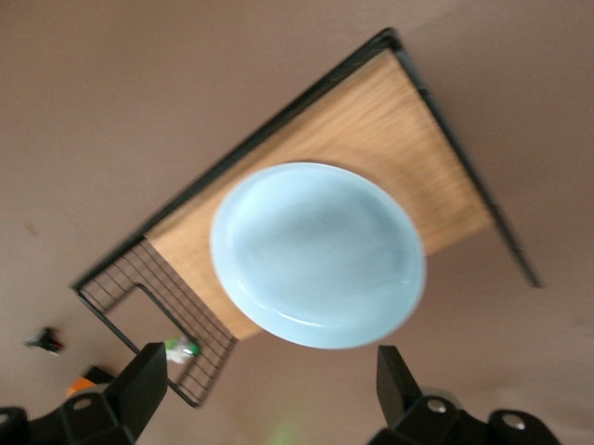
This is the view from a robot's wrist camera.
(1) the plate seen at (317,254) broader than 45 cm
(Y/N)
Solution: N
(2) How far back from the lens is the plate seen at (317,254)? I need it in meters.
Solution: 0.320
